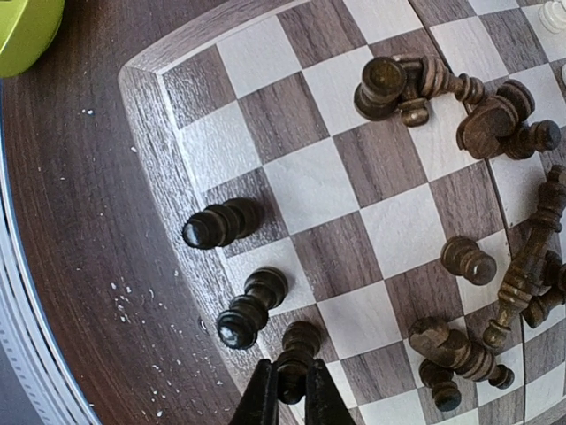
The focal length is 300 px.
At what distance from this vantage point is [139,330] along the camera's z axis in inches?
6.66

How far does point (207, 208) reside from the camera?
9.7 cm

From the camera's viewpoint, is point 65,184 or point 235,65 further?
point 65,184

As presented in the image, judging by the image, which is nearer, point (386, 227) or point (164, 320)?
point (386, 227)

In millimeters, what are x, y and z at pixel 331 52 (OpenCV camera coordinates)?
(18, -65, 111)

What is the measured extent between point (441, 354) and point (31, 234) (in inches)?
11.25

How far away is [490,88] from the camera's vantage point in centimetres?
10.1

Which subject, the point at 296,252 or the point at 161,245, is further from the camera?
the point at 161,245

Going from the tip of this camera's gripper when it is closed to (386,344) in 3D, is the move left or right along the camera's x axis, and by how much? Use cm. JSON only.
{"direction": "right", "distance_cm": 4.2}

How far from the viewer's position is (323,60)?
112 millimetres

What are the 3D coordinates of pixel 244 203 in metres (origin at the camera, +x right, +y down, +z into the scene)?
(-0.017, -0.003, 0.118)

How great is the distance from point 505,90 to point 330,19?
0.078m

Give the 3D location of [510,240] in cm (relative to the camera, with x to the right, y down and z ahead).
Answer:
(9.7, 1.3, 10.5)

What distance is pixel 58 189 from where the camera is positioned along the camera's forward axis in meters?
0.172

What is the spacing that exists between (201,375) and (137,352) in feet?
0.161

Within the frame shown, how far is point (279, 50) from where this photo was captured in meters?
0.115

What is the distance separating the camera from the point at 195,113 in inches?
4.87

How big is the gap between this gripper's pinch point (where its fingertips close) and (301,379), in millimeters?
6

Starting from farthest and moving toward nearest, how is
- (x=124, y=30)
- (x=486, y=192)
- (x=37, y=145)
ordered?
(x=37, y=145) → (x=124, y=30) → (x=486, y=192)

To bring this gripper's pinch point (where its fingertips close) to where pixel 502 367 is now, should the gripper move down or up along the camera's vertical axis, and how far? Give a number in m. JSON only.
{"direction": "down", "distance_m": 0.018}

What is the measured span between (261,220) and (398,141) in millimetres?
64

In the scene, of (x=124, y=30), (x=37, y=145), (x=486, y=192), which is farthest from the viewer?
(x=37, y=145)

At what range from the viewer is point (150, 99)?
0.127 metres

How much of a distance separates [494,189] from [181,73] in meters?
0.147

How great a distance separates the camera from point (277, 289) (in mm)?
114

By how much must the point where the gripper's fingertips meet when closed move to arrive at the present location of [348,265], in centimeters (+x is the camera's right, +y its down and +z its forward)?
(2.3, -3.2, 2.6)
